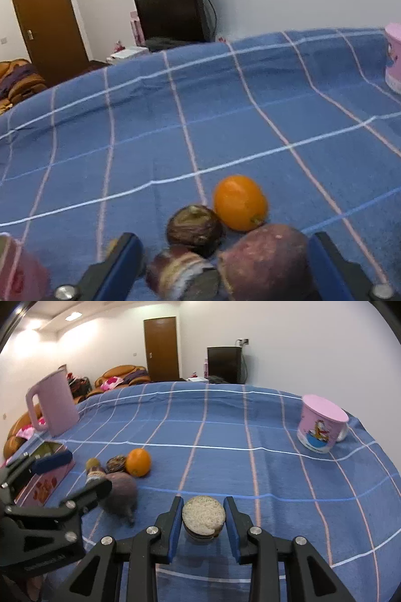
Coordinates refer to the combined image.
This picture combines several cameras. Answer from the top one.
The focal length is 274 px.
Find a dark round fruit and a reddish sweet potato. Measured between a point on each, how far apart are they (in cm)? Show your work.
Dark round fruit: at (195, 230), depth ≈ 16.8 cm
Reddish sweet potato: at (265, 269), depth ≈ 11.8 cm
Difference in the image plane ≈ 3.7 cm
Depth difference = 16.8 - 11.8 = 5.0 cm
Distance = sqrt(difference in the image plane^2 + depth difference^2) = sqrt(3.7^2 + 5.0^2) = 6.2 cm
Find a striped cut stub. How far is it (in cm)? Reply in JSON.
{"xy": [182, 283], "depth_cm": 12.9}
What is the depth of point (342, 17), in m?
0.935
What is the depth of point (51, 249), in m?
0.192
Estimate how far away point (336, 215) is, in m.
0.182
